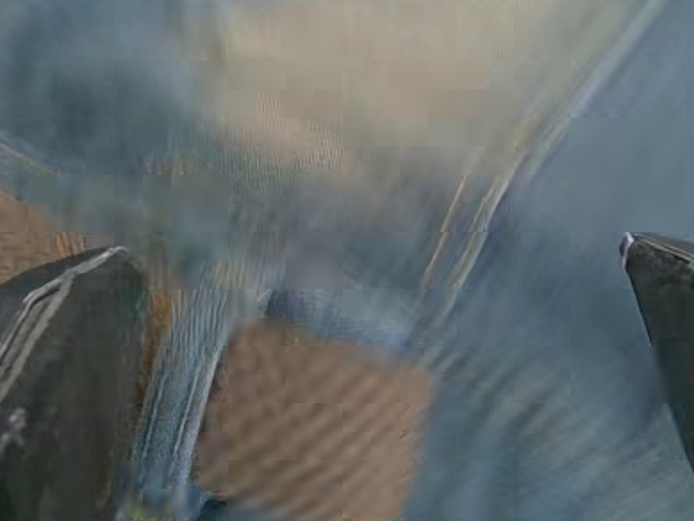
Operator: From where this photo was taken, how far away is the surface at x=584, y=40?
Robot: 16.6 centimeters.
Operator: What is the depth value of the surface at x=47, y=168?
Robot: 14.1 centimeters.
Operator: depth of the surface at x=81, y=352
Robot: 7.6 centimeters.
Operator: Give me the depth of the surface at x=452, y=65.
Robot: 16.2 centimeters.
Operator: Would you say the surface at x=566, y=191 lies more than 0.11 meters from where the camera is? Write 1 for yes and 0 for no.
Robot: 1
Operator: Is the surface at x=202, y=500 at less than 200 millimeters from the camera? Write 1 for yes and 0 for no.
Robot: 1
